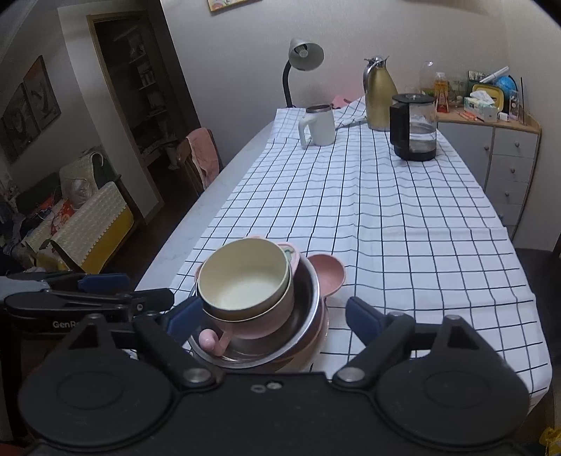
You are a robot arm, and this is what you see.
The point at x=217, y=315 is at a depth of 27.4 cm.
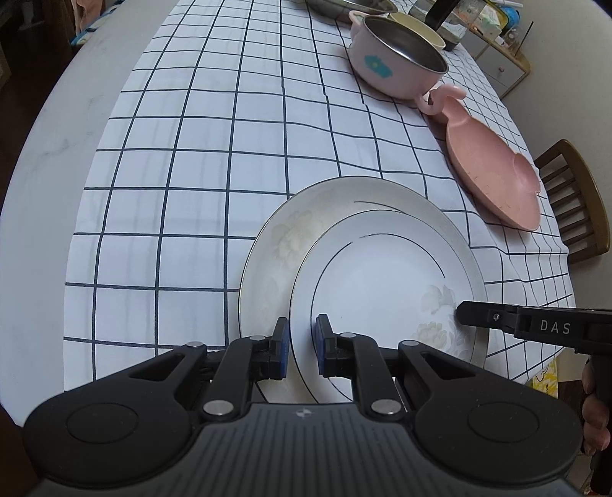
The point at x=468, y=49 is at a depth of 73.4 cm.
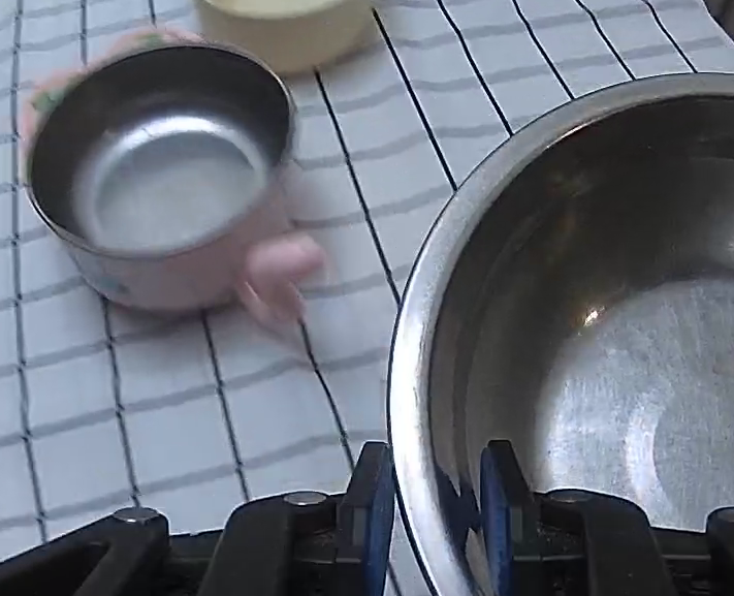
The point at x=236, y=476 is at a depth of 31.3 cm.
